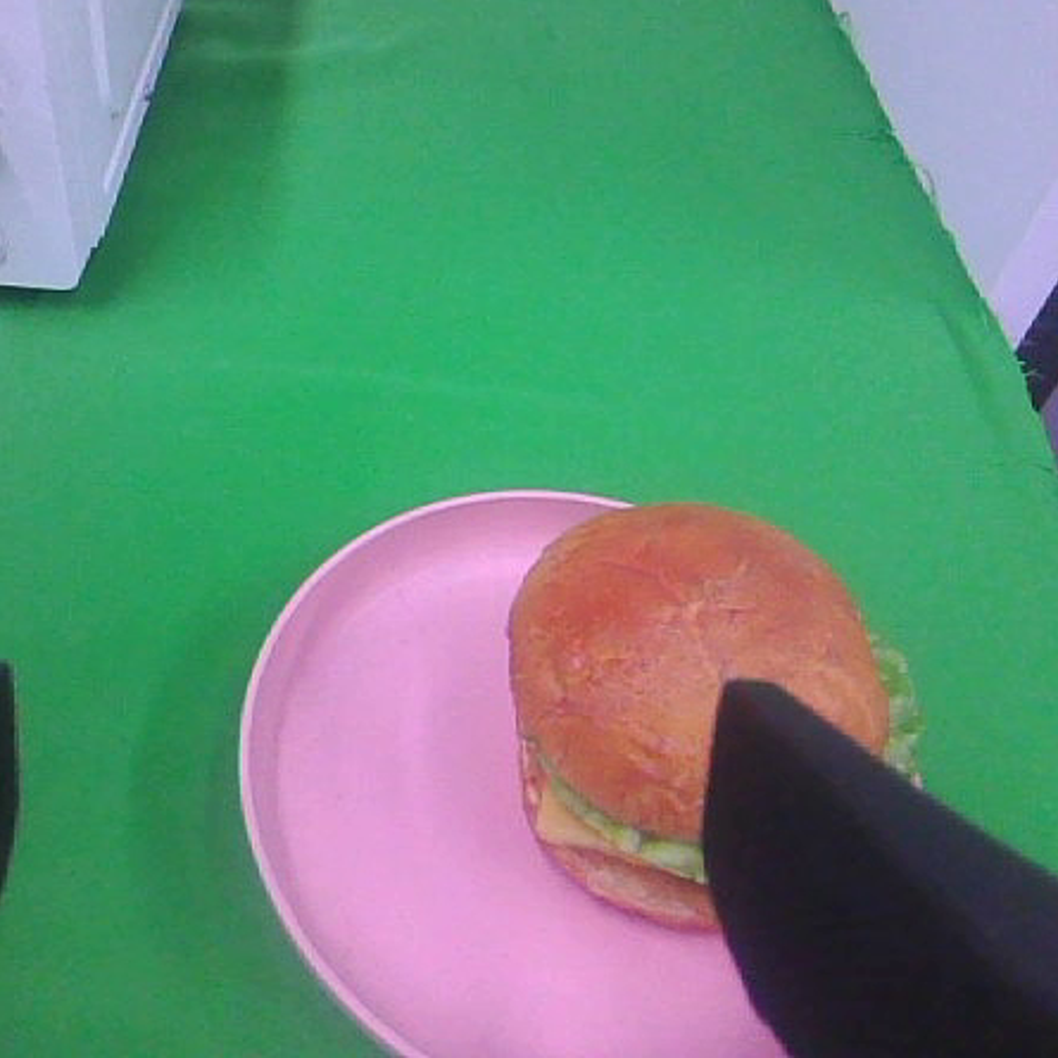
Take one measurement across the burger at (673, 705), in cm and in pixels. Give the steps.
Physical span ≈ 11.1 cm
Endpoints: (529, 815), (840, 579)
Span in pixels = √((840 − 529)² + (815 − 579)²) = 390 px
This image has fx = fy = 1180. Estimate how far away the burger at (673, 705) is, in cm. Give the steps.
Depth = focal length × physical span ÷ span in pixels = 1180 × 11.1 ÷ 390 = 33.6 cm
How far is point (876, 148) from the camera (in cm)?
67.8
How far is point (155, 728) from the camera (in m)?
0.40
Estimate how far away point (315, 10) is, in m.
0.76
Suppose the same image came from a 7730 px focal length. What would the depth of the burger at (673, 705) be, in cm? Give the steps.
Depth = focal length × physical span ÷ span in pixels = 7730 × 11.1 ÷ 390 = 220.0 cm
